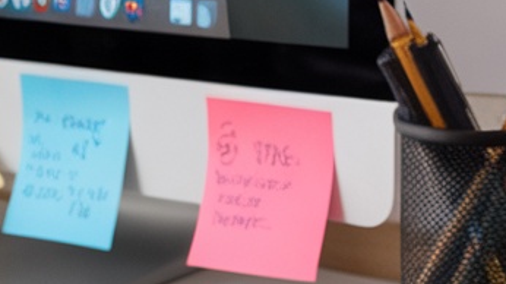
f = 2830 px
- Depth to the blue sticky note near <69, 161>, please. Report lengths in feet. Answer in a sentence.
- The distance from the camera to the blue sticky note near <69, 161> comes out to 4 feet.
- depth from camera for the pink sticky note near <263, 189>
Report lengths in feet. Answer in a sentence.
- Relative to the camera, the pink sticky note near <263, 189> sits at a depth of 4 feet.
- Say the depth of the black mesh pencil cup near <495, 234>. Report lengths in feet. Answer in a sentence.
- Looking through the camera, the black mesh pencil cup near <495, 234> is about 4 feet away.
